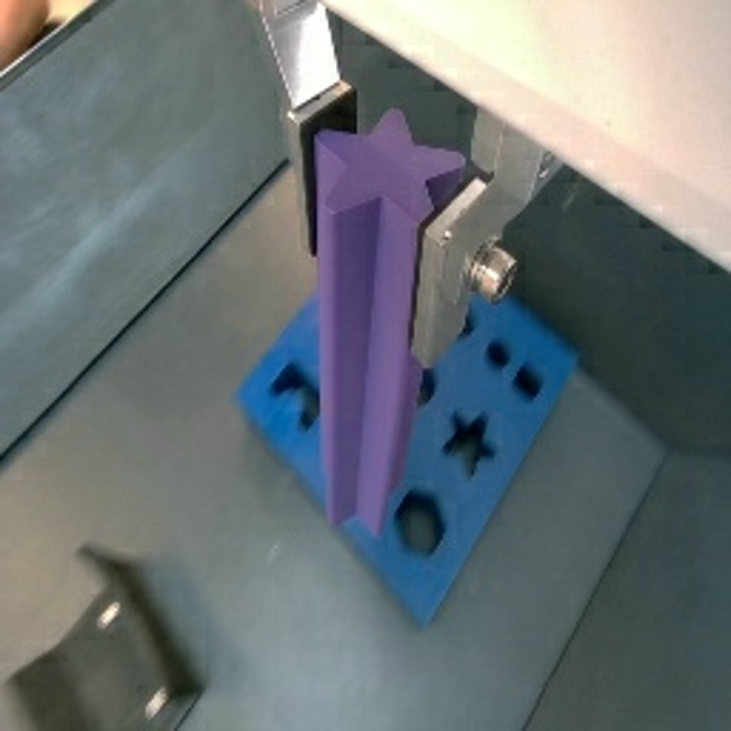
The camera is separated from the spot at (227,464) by 45.2 centimetres.
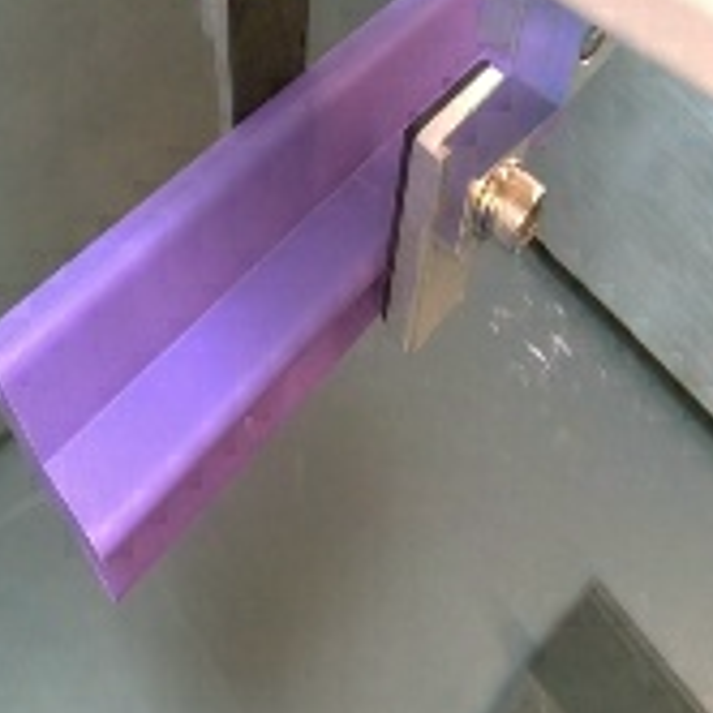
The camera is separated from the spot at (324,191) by 14.4 centimetres.
